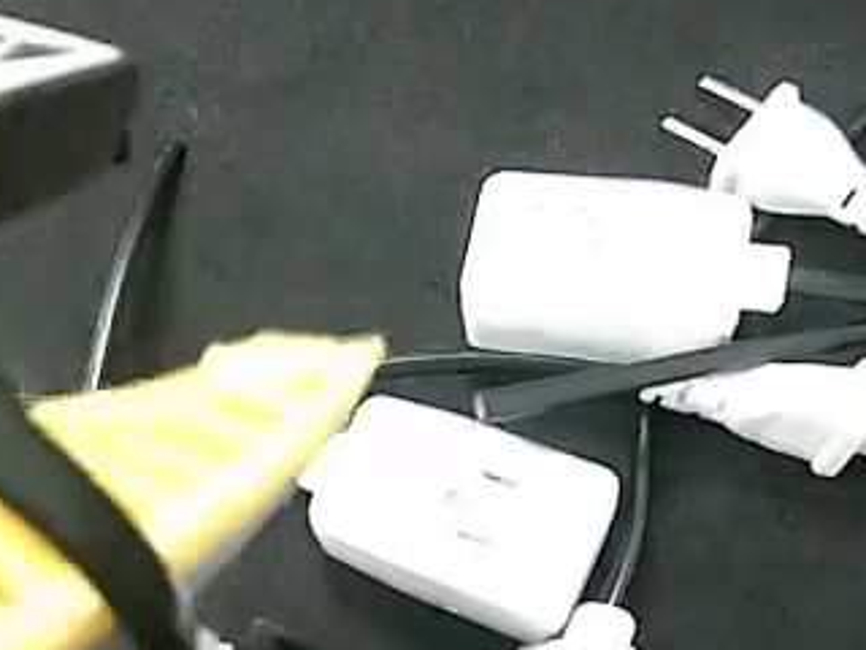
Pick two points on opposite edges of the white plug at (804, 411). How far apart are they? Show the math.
True span ≈ 1.8 cm
Endpoints: (802, 365), (808, 462)
Span in pixels = √((808 - 802)² + (462 - 365)²) = 97 px
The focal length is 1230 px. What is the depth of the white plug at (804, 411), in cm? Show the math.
Distance = focal length × true span / span in pixels = 1230 × 1.8 / 97 = 22.8 cm
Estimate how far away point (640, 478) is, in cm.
23.2
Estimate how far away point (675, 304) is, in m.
0.223
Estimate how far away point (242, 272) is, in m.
0.259
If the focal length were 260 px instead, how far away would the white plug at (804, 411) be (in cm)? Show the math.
Distance = focal length × true span / span in pixels = 260 × 1.8 / 97 = 4.8 cm
